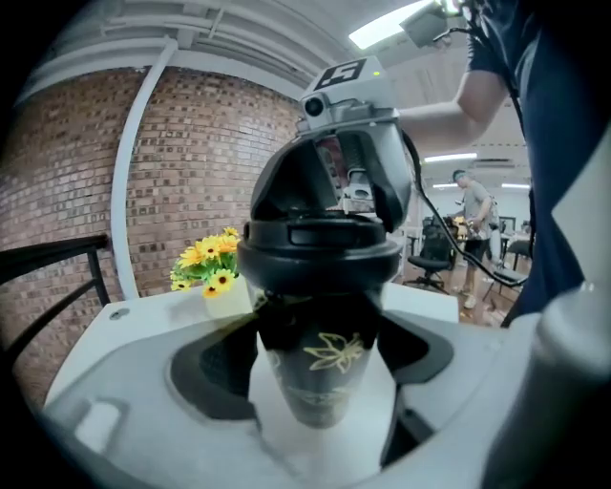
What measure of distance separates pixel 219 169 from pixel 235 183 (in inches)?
6.39

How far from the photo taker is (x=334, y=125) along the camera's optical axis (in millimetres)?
109

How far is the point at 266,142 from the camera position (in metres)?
1.090

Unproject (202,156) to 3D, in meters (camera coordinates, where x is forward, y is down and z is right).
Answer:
(0.792, -0.615, -0.769)

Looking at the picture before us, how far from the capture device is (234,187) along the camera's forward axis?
3.221 feet

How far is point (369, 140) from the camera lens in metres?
0.084

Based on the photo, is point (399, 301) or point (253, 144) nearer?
point (399, 301)

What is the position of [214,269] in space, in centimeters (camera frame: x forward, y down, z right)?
(24.2, 5.3, -18.4)

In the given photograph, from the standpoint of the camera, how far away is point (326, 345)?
85mm

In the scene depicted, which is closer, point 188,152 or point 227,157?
point 188,152

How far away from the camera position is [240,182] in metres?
1.005

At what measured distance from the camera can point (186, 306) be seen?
0.280 meters

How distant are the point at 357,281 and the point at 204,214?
112.8cm

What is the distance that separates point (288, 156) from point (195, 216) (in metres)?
1.057

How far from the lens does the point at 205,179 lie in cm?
83.8

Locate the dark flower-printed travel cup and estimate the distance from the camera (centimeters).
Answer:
(331,354), 8.8 centimeters

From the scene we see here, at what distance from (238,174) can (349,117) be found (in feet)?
3.759

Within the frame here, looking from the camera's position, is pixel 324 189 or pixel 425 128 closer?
pixel 324 189
